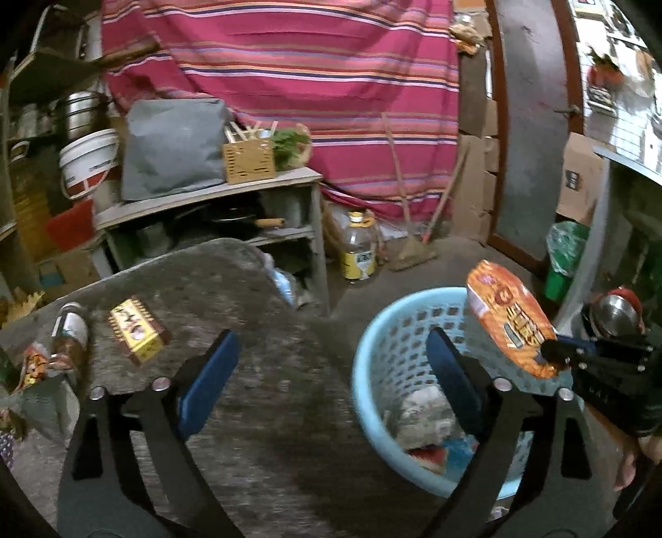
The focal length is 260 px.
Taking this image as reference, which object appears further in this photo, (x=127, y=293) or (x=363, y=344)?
(x=127, y=293)

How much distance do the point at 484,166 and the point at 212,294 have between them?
1644 millimetres

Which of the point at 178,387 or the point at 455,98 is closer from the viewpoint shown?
the point at 178,387

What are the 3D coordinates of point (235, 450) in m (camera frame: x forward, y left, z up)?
(0.146, 0.072, -0.141)

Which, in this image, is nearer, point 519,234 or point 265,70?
point 265,70

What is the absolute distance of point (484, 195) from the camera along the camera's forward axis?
1387 mm

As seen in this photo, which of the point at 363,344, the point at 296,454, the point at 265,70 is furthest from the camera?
the point at 265,70

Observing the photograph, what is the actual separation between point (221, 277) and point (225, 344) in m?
0.286

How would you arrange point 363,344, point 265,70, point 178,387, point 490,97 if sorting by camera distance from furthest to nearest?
point 490,97 > point 265,70 > point 363,344 > point 178,387

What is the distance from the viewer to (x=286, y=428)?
162mm

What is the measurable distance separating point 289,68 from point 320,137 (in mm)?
373

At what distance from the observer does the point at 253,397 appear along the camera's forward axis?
0.623 feet

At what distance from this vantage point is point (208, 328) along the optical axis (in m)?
0.265

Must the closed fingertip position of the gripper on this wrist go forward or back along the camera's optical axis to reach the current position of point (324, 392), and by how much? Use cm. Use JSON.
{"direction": "forward", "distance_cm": 6.3}

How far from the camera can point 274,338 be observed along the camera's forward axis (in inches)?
9.91

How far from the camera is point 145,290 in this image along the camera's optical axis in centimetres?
33.8

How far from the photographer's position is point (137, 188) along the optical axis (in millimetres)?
746

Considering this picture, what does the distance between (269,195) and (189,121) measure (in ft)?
1.302

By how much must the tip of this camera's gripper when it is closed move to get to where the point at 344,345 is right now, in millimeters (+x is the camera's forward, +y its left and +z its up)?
(762, -50, -261)

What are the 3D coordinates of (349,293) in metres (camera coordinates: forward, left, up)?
(1.139, -0.083, -0.131)

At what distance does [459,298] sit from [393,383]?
0.149m

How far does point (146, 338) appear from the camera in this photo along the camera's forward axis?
225 mm

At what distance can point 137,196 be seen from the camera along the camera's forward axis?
2.485ft

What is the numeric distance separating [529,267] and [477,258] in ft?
1.145

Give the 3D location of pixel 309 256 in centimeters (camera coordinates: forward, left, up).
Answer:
(98.5, 8.3, 2.7)

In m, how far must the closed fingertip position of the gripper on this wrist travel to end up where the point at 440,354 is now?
0.058

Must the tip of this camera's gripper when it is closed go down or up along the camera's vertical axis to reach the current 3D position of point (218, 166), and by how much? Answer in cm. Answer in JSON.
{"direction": "up", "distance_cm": 34.9}
